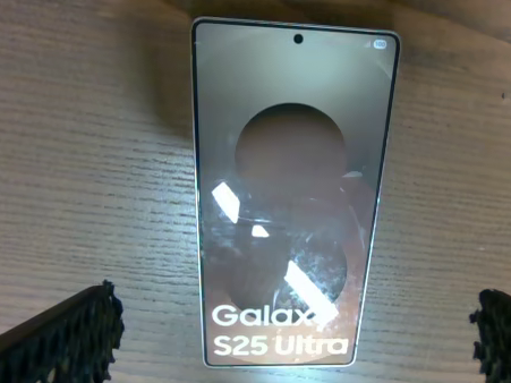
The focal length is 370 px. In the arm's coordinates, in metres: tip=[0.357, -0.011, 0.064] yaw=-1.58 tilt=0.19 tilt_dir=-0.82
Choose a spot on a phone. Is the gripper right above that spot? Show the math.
Phone: pixel (295, 81)
Going straight down, the gripper lands at: (282, 208)
Error right in the picture ≈ 0.005 m
Error up in the picture ≈ 0.053 m
Picture right, in the arm's axes = (cos(yaw), sin(yaw)) = (cos(-1.58), sin(-1.58)) = (-0.009, -1.000)
Picture up, in the arm's axes = (-sin(yaw), cos(yaw)) = (1.000, -0.009)
Move = error right × picture right + error up × picture up = 0.005 × (-0.009, -1.000) + 0.053 × (1.000, -0.009) = (0.053, -0.005) m
Target = tip + move = (0.357, -0.011) + (0.053, -0.005) = (0.410, -0.016) m
Distance to move = √(0.053² + (-0.005)²) = 0.053 m
Lined up (within 0.02 m)? 0.053 ≥ 0.02, so no
